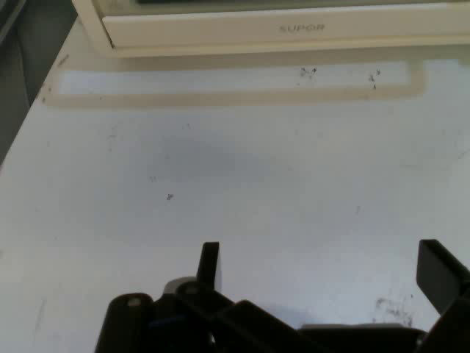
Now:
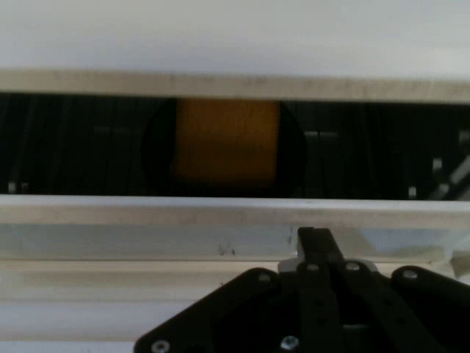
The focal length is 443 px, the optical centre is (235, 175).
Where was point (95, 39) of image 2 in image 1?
out of view
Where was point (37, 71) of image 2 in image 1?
out of view
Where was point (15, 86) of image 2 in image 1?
out of view
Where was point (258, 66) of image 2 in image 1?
out of view
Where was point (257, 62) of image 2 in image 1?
out of view
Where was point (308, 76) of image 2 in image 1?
out of view
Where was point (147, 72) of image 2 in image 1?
out of view
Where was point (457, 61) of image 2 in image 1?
out of view
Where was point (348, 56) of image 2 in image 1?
out of view
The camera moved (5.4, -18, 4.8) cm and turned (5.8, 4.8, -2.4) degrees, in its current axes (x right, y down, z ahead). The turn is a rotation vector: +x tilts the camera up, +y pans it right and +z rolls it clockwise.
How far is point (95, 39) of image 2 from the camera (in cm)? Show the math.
Match in image 1: out of view, so can't triangulate
Depth ~ 20.6 cm
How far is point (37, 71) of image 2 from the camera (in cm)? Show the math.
Match in image 1: out of view, so can't triangulate
Depth ~ 19.9 cm
